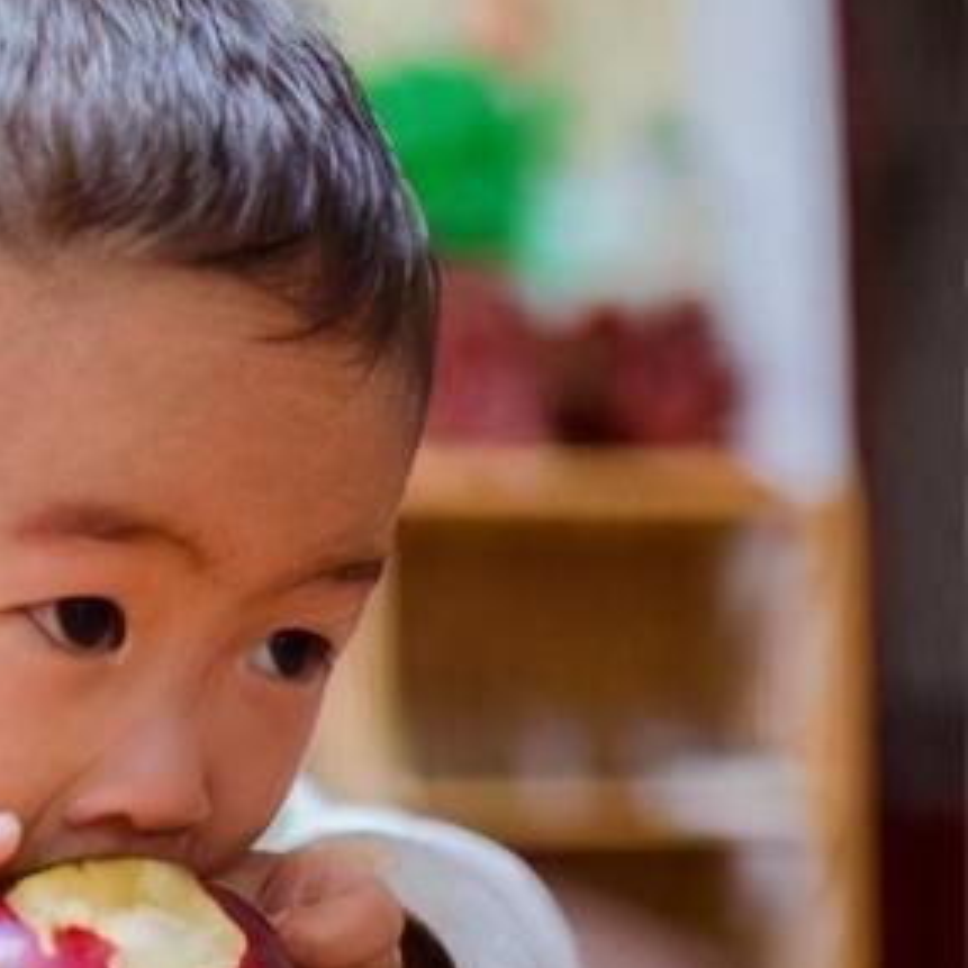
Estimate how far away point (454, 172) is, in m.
2.071
